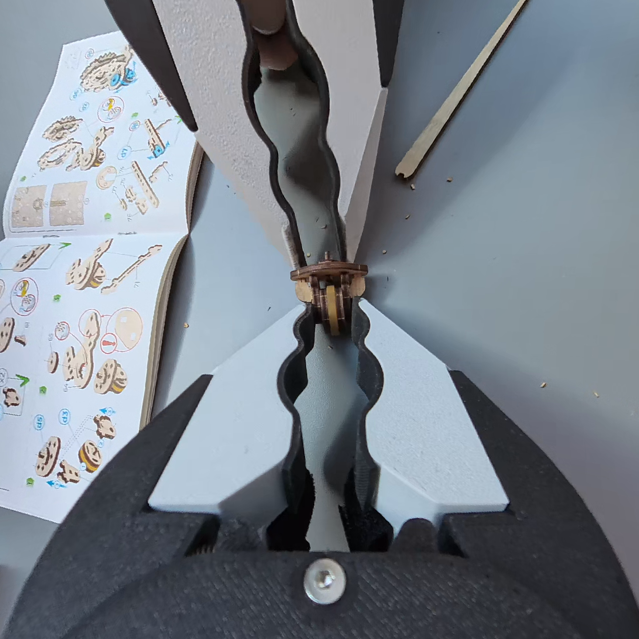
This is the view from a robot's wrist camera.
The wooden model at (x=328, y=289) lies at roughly 142 mm from the camera.
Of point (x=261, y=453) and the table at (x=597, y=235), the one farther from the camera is the table at (x=597, y=235).
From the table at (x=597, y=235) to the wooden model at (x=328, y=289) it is 106 mm.
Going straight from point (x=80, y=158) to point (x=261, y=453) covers 246 mm.
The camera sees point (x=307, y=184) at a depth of 182 mm.
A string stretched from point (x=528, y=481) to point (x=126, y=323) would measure 182 mm.
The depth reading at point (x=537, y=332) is 131 mm.
